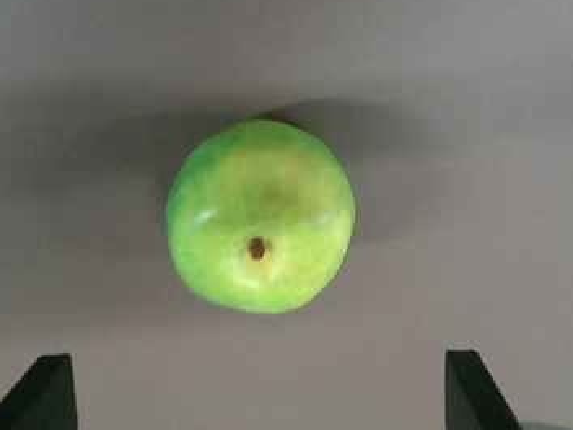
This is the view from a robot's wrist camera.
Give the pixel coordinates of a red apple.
No red apple in this image

